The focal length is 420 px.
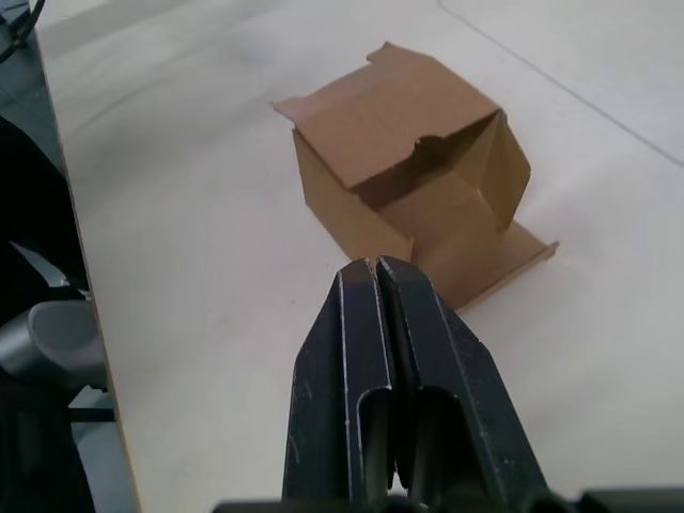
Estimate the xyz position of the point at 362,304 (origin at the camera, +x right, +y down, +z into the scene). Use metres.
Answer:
(0.004, 0.009, 0.072)

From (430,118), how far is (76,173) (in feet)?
1.007

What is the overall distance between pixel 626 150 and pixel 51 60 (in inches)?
22.06

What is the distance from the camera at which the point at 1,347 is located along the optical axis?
393 millimetres

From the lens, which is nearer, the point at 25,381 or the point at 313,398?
the point at 313,398

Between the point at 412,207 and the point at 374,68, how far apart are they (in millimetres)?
100

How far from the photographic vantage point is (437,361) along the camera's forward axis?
62mm

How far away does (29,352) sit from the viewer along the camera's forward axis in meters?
0.394

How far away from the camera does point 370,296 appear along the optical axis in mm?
74

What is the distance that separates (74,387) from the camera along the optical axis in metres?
0.416

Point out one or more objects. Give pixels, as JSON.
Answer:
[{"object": "box", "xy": [413, 176]}]

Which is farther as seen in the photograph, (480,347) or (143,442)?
(143,442)

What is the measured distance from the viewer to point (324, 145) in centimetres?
24.7

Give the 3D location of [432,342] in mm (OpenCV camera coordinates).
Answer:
(14, 14, 65)

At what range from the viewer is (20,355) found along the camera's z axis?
1.289ft

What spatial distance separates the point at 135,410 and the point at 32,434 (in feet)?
0.584

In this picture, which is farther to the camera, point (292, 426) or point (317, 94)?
point (317, 94)

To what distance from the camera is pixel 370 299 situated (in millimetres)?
73
